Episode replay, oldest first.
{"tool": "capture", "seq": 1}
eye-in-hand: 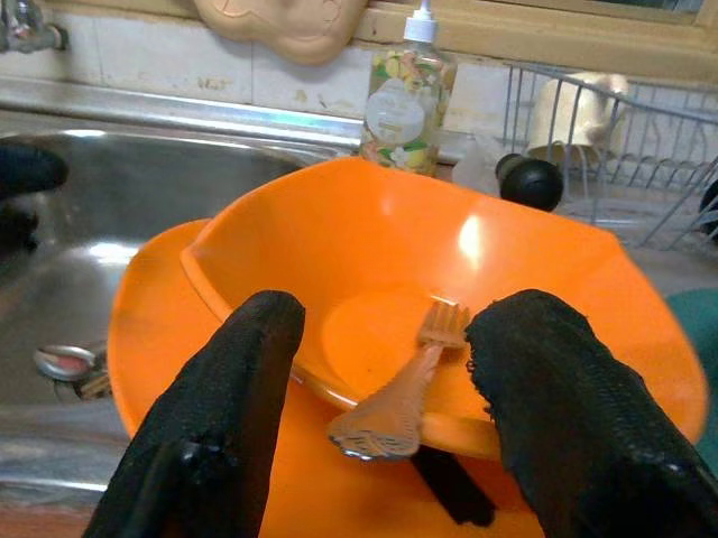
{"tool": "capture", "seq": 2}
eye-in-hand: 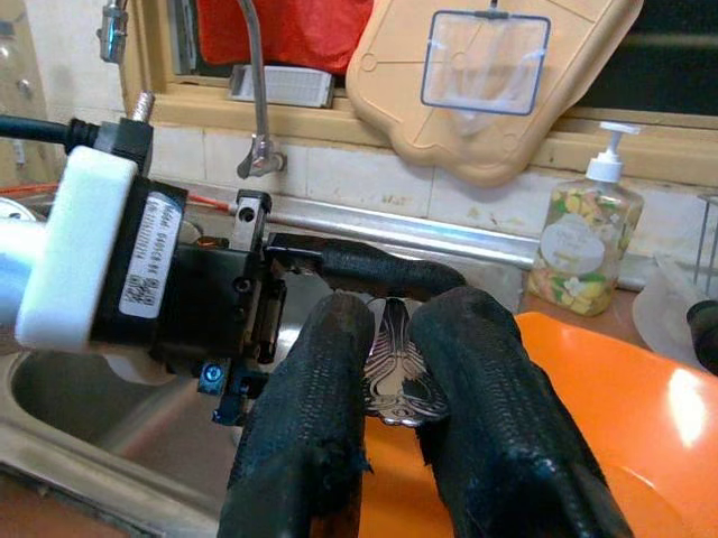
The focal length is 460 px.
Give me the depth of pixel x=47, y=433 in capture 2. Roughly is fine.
0.26 m.
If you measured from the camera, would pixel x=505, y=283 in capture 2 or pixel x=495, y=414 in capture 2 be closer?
Pixel x=495, y=414 in capture 2.
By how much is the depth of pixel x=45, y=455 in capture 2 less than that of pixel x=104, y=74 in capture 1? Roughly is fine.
0.32 m.
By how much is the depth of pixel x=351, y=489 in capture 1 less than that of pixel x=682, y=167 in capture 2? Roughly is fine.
0.35 m.
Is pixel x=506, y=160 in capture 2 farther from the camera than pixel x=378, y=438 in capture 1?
Yes.
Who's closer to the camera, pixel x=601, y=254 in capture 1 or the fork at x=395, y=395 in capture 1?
The fork at x=395, y=395 in capture 1.
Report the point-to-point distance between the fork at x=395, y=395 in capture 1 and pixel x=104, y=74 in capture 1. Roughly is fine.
0.60 m.
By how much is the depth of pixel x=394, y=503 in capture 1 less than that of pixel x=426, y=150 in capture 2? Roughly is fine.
0.43 m.
